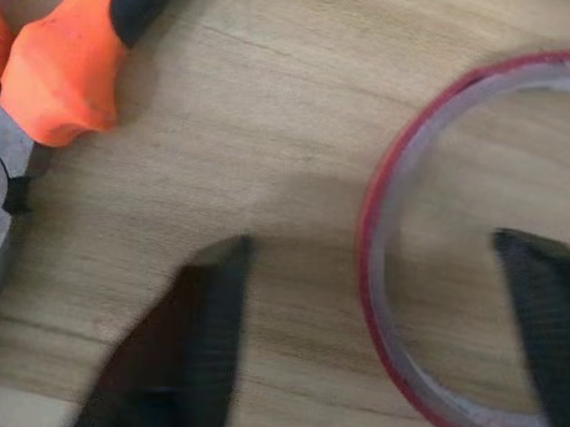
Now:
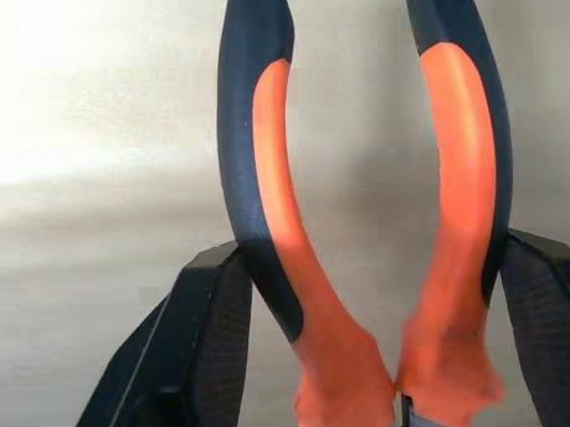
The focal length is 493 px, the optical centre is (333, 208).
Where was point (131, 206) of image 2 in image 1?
out of view
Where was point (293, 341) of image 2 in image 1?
out of view
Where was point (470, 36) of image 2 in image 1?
out of view
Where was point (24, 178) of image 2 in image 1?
out of view
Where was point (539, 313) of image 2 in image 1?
on the gripper
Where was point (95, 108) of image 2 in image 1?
out of view
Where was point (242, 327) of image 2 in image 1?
on the gripper
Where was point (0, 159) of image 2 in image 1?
out of view
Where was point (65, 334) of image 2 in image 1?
out of view
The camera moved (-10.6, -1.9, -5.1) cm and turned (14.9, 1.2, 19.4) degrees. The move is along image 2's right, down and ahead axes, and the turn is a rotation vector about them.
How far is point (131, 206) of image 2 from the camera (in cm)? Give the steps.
Match in image 1: out of view, so can't triangulate
Depth by eye ≈ 15.8 cm
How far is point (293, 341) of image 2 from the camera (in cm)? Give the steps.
Match in image 1: out of view, so can't triangulate
Depth by eye ≈ 9.1 cm
